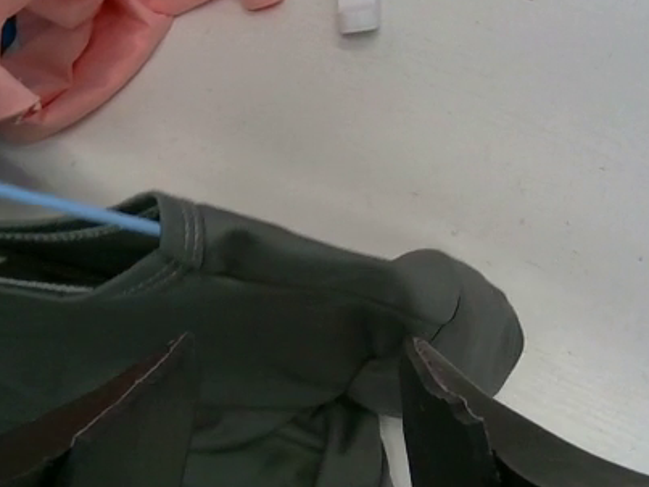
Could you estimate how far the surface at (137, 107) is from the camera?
50.7 cm
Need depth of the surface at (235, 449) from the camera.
38.6 cm
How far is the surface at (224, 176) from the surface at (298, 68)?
10.3 cm
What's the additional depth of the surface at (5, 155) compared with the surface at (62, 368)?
26.8 cm
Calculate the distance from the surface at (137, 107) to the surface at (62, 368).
31.2 cm
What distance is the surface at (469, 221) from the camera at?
44.8 cm
